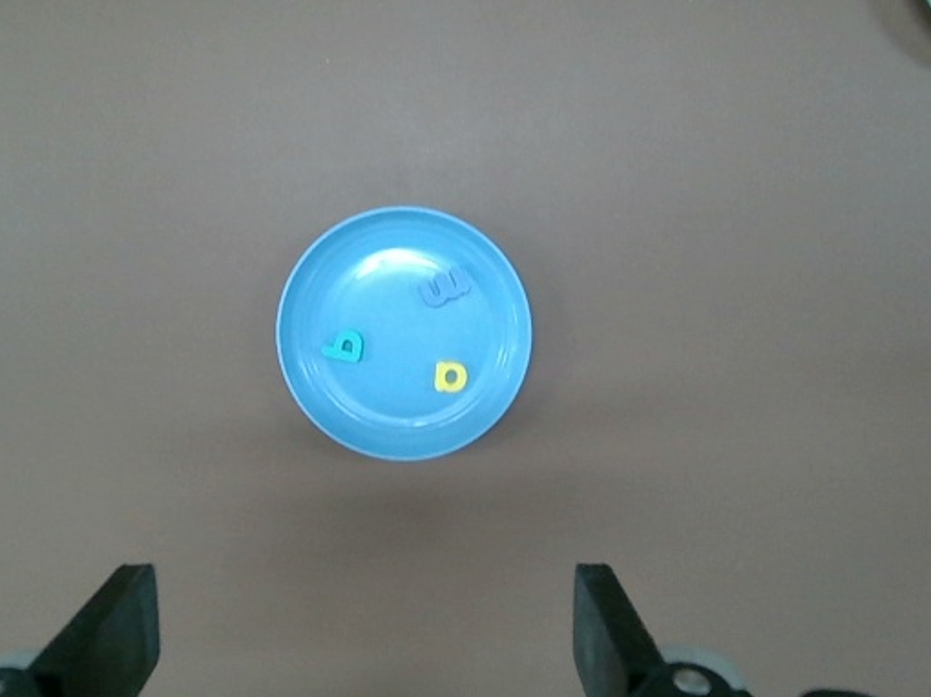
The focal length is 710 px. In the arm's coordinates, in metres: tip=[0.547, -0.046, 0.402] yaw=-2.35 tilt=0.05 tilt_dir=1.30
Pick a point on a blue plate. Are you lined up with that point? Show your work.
Blue plate: at (404, 323)
Where the gripper would land: (422, 333)
Offset right in the picture: about -0.015 m
Offset up in the picture: about 0.008 m
Picture right, in the arm's axes = (cos(yaw), sin(yaw)) = (cos(-2.35), sin(-2.35)) = (-0.703, -0.711)
Picture up, in the arm's axes = (-sin(yaw), cos(yaw)) = (0.711, -0.703)
Move = offset right * picture right + offset up * picture up = -0.015 * (-0.703, -0.711) + 0.008 * (0.711, -0.703) = (0.016, 0.005) m
New position = tip + move = (0.547, -0.046) + (0.016, 0.005) = (0.563, -0.041) m
Length of the move = sqrt(0.016^2 + 0.005^2) = 0.017 m
Lined up (within 0.02 m)? 0.017 < 0.02, so yes
